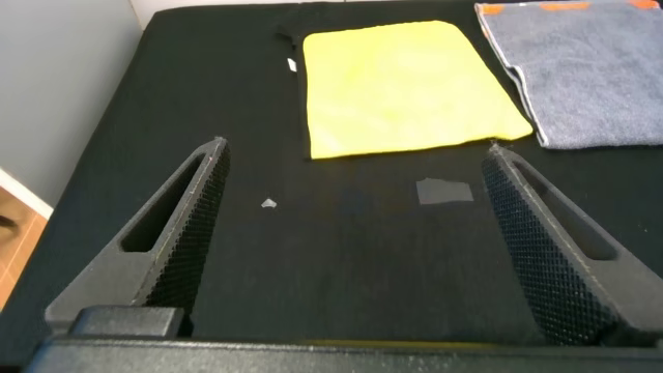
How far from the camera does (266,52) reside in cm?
55.4

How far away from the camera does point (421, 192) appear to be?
37.2 centimetres

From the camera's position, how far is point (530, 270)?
3.58 inches

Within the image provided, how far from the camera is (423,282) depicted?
0.31 metres

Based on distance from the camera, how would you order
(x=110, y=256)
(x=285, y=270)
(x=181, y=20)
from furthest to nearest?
1. (x=181, y=20)
2. (x=285, y=270)
3. (x=110, y=256)

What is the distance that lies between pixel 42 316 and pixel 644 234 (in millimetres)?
575

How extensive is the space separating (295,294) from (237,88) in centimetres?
32.7

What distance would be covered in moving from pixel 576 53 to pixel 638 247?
32.7 centimetres

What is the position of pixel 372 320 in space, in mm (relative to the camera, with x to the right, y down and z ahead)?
(41, 117, 289)

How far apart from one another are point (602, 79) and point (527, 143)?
0.18m

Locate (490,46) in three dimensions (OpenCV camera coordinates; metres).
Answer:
(0.263, -0.221, 0.528)

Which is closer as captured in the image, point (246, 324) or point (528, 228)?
point (528, 228)

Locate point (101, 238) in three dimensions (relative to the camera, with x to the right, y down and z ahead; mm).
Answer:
(-231, 55, 341)

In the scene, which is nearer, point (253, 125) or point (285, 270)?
point (285, 270)

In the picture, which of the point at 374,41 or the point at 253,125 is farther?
the point at 374,41

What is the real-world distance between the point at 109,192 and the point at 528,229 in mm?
420

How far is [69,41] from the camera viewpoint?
46.0cm

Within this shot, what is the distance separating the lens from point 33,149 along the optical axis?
1.329 ft

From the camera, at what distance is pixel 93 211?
14.27 inches

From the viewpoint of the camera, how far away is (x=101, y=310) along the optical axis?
2.42 inches

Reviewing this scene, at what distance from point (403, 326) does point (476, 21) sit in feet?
1.74

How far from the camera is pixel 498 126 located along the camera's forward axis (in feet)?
1.38

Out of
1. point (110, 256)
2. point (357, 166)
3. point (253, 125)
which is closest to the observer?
point (110, 256)
